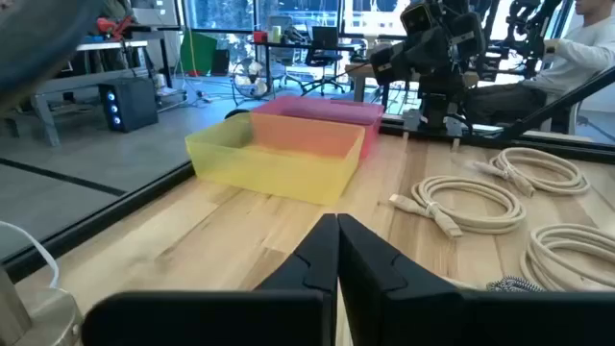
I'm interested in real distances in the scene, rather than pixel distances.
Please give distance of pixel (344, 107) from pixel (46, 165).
Around 2.85 m.

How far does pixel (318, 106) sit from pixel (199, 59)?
Straight line: 4.80 m.

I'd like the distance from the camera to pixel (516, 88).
About 1.99 m.

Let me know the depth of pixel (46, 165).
Roughly 2.52 m from the viewpoint.

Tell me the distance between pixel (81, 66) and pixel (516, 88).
Roughly 3.87 m.

